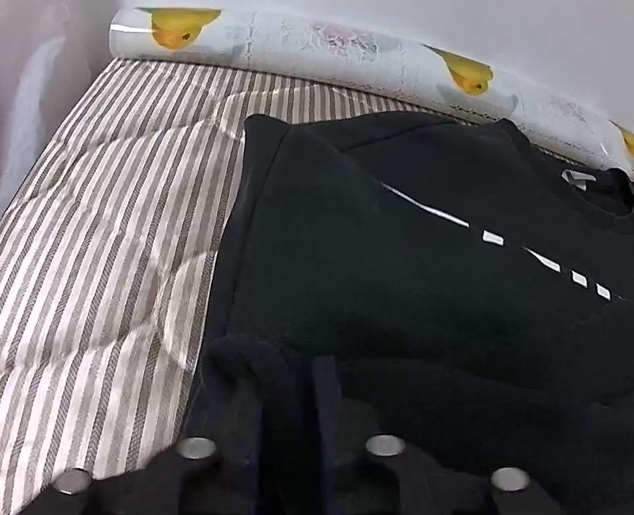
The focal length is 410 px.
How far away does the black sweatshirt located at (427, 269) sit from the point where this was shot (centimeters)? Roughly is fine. 17 cm
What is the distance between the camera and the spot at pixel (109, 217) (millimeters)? 189 mm
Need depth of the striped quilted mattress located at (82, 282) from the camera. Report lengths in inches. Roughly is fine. 6 in
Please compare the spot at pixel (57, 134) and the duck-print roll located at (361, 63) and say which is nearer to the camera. the spot at pixel (57, 134)
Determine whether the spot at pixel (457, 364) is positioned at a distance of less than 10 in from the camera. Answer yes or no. yes
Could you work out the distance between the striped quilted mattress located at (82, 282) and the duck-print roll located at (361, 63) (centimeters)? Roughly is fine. 26 cm
